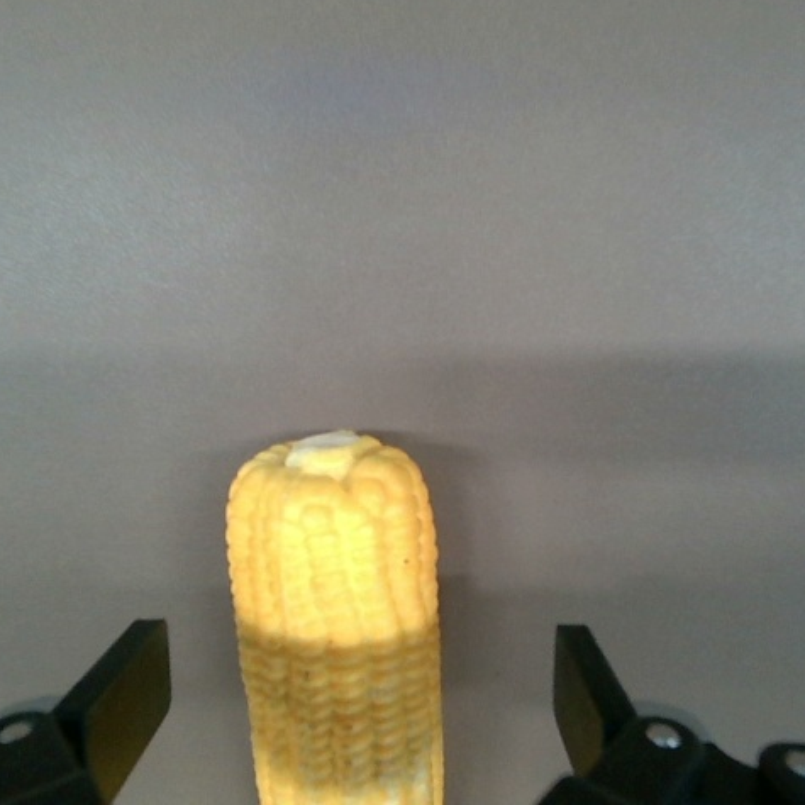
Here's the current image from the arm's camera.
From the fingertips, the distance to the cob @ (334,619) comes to 26 mm.
